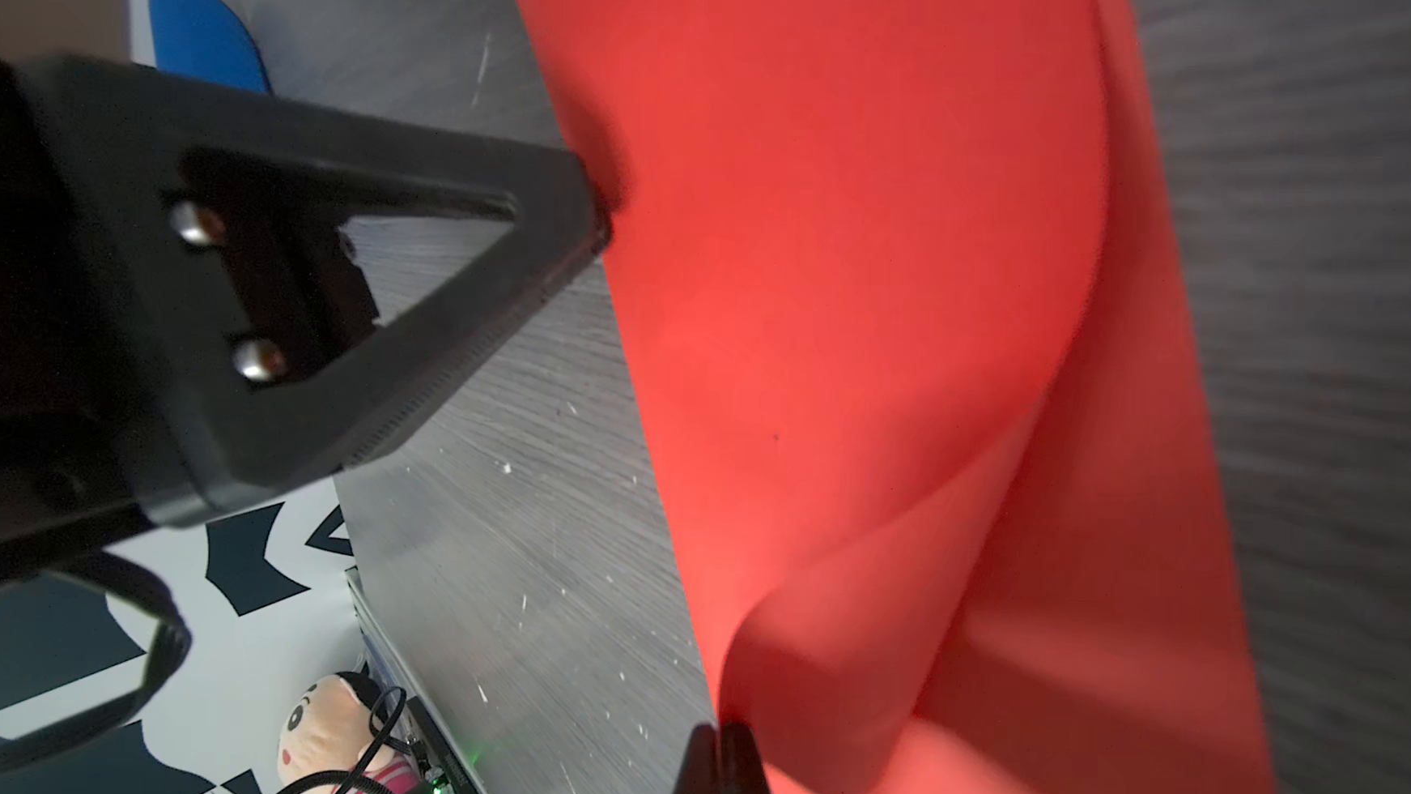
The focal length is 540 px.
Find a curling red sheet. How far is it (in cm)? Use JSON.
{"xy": [860, 135], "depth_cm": 6.9}
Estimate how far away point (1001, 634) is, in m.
0.078
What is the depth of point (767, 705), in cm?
9.2
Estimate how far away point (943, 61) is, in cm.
6.0
